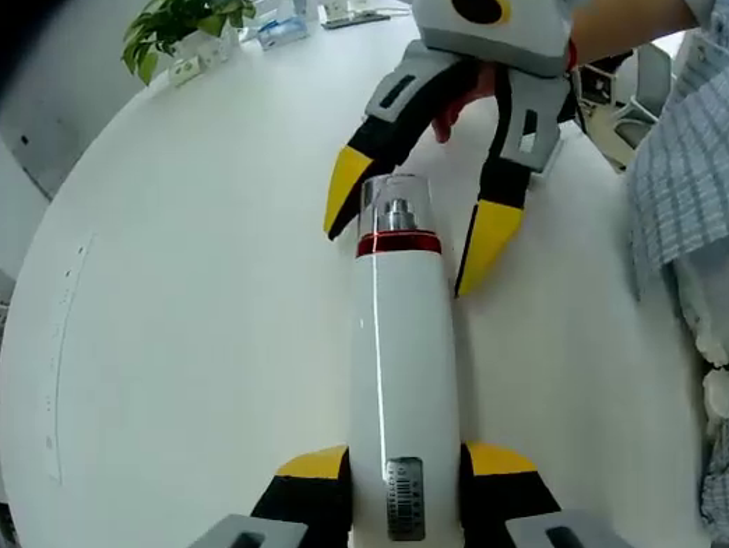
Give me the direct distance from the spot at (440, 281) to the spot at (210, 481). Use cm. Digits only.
15.1
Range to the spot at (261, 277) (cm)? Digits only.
16.6
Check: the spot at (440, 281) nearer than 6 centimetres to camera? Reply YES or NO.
NO
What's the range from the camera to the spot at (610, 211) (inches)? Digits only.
6.3
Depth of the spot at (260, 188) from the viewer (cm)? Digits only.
20.9
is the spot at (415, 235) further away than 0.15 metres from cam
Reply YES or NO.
NO
